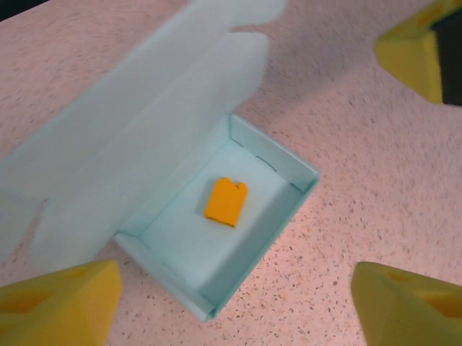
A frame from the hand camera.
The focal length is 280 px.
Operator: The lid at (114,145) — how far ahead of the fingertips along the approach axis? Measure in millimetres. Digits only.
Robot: 72
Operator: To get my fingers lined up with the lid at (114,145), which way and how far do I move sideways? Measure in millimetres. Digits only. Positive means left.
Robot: 65
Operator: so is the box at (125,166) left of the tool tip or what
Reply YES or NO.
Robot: YES.
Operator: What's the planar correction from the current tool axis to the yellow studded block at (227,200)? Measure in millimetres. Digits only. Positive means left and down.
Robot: [8, 70]
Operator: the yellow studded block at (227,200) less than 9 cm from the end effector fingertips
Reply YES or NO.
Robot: NO.
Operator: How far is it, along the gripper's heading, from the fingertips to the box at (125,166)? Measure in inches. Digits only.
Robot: 3.5
